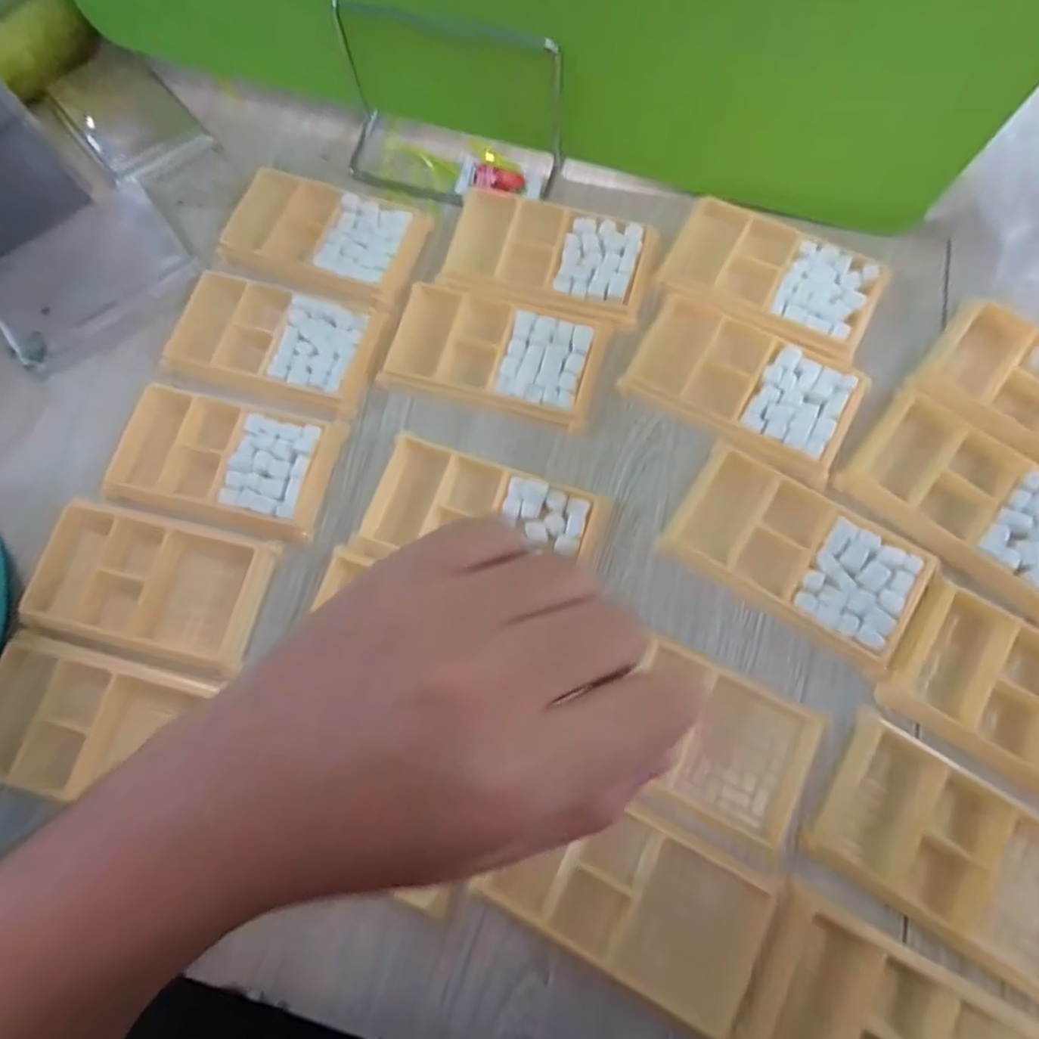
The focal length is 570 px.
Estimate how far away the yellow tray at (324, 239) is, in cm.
39.8
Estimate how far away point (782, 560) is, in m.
0.31
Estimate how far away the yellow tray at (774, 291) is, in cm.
37.1
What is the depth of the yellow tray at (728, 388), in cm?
34.9
